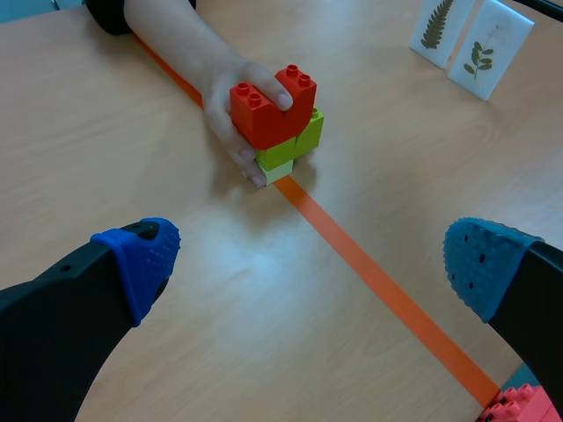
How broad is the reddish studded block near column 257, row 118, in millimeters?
56

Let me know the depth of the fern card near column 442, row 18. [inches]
16.4

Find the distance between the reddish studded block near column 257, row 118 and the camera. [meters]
0.257

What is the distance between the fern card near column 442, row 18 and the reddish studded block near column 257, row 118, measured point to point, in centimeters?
31.5

